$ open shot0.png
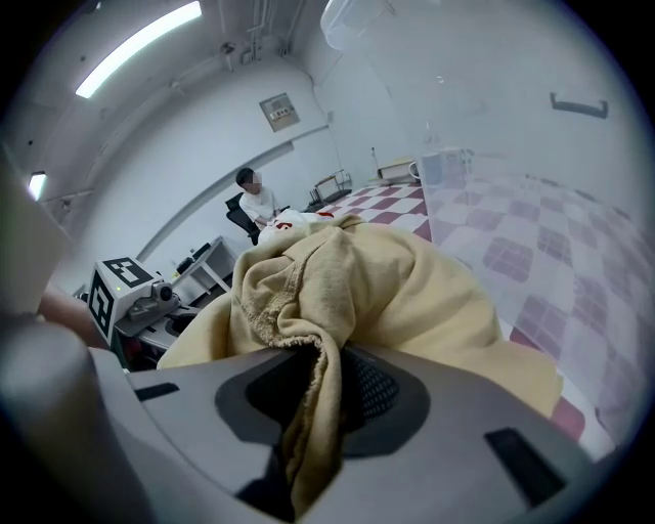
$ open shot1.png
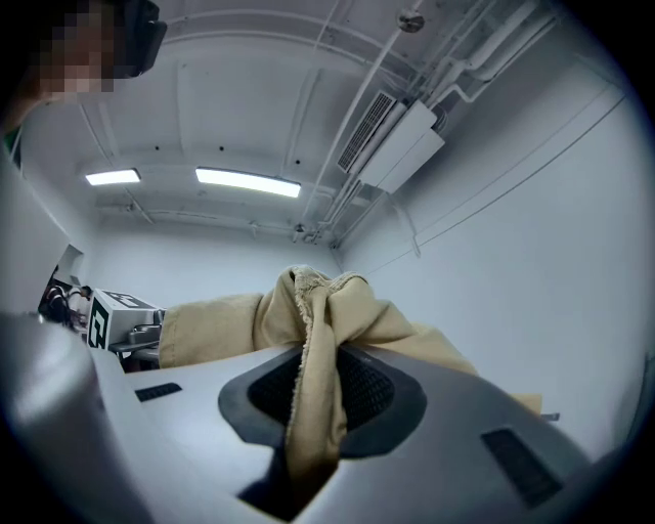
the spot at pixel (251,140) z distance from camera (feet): 4.9
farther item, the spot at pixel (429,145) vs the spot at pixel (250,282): spot at pixel (250,282)
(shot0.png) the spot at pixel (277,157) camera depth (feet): 6.7
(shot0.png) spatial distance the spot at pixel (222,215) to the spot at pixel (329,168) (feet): 6.3
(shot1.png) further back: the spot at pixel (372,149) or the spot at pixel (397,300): spot at pixel (397,300)
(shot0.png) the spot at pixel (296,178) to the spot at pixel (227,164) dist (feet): 3.5
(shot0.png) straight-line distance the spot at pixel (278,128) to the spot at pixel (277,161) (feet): 1.7
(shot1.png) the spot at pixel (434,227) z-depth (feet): 4.5
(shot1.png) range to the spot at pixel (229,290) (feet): 7.6
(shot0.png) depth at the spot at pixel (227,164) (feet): 5.8
